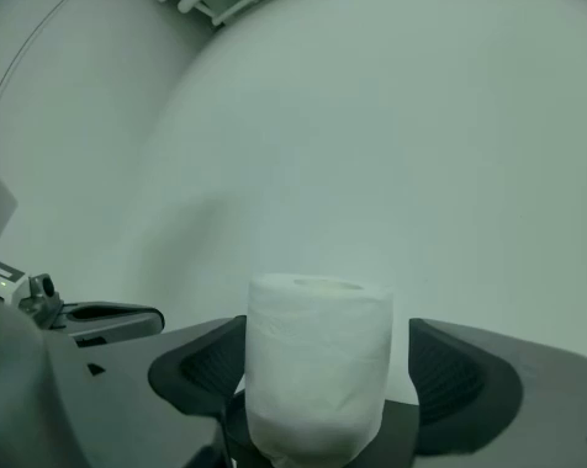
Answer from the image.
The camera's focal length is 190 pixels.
- distance from camera to pixel <195, 223> (millimeters): 290
- pixel <366, 158> depth value (millimeters): 159
- pixel <426, 154> range from camera (millimeters): 130
- camera-to-pixel <226, 265> distance (millimeters): 230
- pixel <417, 163> distance to camera (millimeters): 133
- more distant of pixel <259, 244> / pixel <366, 182>: pixel <259, 244>
